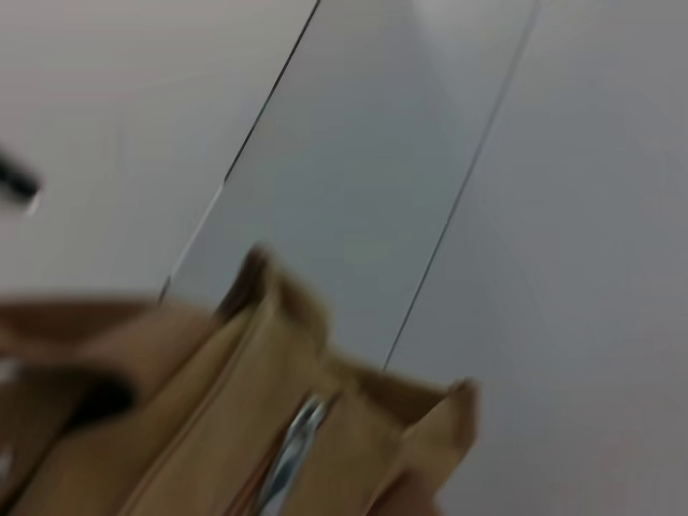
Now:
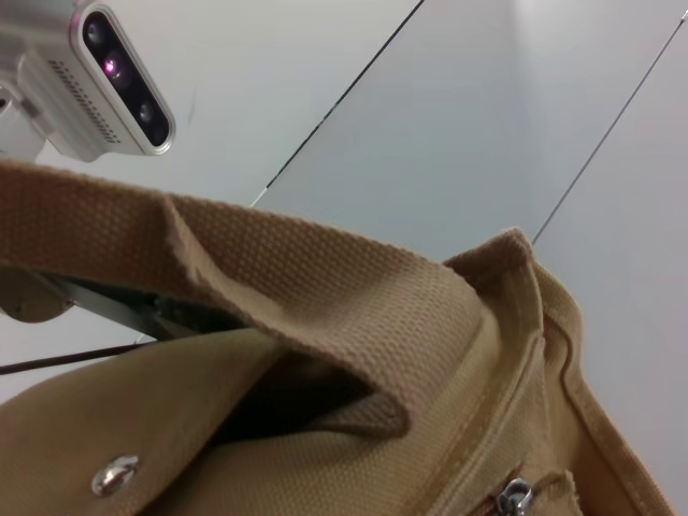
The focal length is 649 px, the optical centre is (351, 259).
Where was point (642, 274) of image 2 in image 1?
[557, 209]
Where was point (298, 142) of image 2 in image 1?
[233, 154]
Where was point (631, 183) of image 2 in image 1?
[536, 126]
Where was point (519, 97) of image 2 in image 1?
[425, 68]
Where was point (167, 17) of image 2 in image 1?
[76, 68]
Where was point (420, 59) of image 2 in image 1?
[331, 51]
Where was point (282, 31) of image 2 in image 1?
[191, 55]
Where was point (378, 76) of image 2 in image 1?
[296, 76]
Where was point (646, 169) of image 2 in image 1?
[547, 110]
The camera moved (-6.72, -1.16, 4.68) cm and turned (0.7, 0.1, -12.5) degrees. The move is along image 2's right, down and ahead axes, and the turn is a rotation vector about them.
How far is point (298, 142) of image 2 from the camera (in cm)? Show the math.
Match in image 1: (233, 154)
Lens distortion: small
With the camera's turn undone = (233, 154) rotated by (-0.7, -0.1, 12.5) degrees = (257, 139)
Shift in x = 257 - 298 = -41 px
Pixels from centre = 257 - 351 = -94 px
Depth = (focal length * move right - pixels from centre * move ahead) / shift = (649 * (-6.72) - (-94) * 4.68) / (-41) = (-4361.28 - (-439.92)) / (-41) = -3921.36 / (-41) = 95.6 cm
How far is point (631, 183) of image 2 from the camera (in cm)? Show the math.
Match in image 1: (536, 126)
Lens distortion: small
With the camera's turn undone = (536, 126) rotated by (-0.7, -0.1, 12.5) degrees = (558, 177)
Shift in x = 558 - 631 = -73 px
Pixels from centre = 558 - 351 = 207 px
Depth = (focal length * move right - pixels from centre * move ahead) / shift = (649 * (-6.72) - 207 * 4.68) / (-73) = (-4361.28 - 968.76) / (-73) = -5330.04 / (-73) = 73.0 cm
